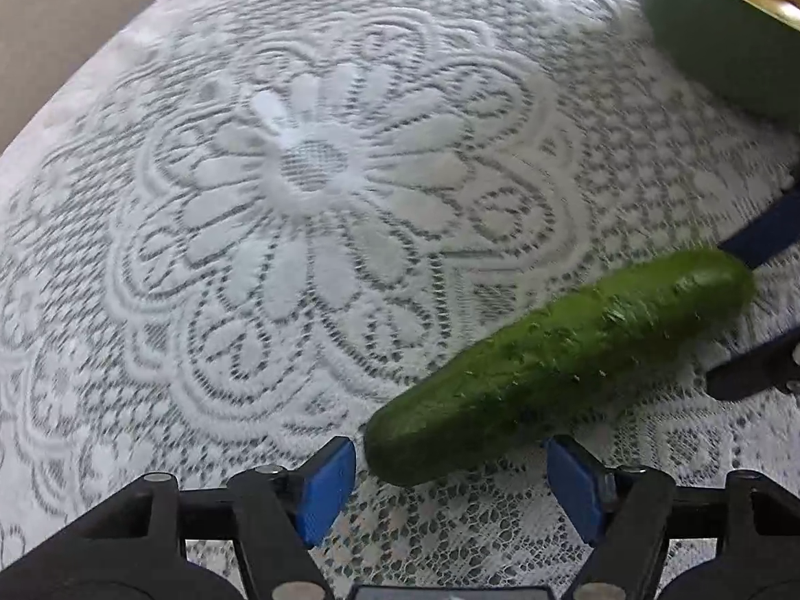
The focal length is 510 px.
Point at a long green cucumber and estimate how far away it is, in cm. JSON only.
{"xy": [556, 357], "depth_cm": 15.6}
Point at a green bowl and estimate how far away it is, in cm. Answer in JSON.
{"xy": [743, 53], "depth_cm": 17.8}
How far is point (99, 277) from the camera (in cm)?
23.1
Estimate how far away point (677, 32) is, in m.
0.203
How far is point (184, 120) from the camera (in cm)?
26.2
